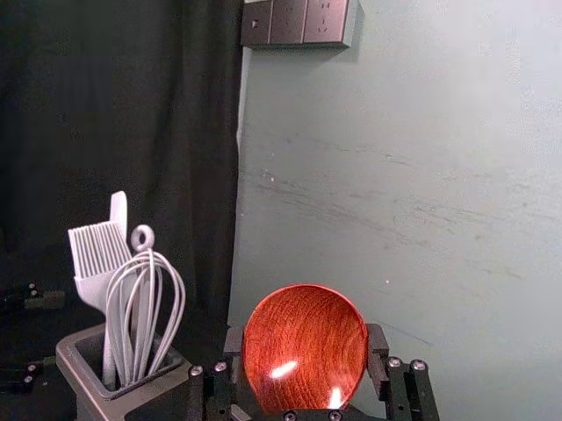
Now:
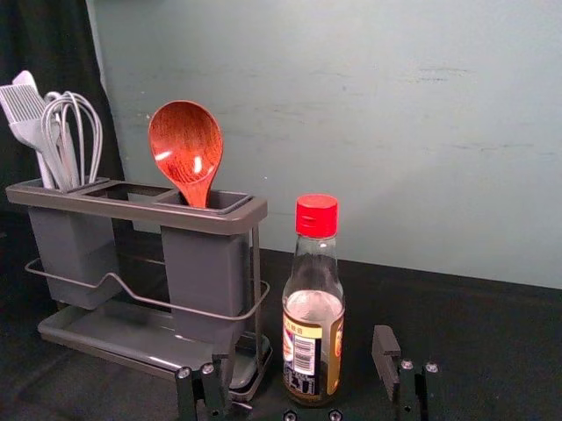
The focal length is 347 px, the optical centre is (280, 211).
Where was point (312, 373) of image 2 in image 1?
out of view
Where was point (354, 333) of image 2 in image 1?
out of view
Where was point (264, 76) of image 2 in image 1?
[414, 166]
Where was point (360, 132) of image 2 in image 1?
[536, 266]
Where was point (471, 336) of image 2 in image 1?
out of view
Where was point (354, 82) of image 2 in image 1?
[542, 199]
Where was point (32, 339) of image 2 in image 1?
out of view
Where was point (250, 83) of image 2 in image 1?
[394, 171]
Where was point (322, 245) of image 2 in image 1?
out of view
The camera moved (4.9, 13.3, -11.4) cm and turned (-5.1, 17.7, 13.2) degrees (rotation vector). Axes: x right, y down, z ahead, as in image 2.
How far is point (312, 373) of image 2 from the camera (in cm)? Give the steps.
In image 1: out of view, so can't triangulate
Estimated depth ~ 25.8 cm
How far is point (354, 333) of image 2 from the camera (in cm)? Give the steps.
In image 1: out of view, so can't triangulate
Estimated depth ~ 36.5 cm
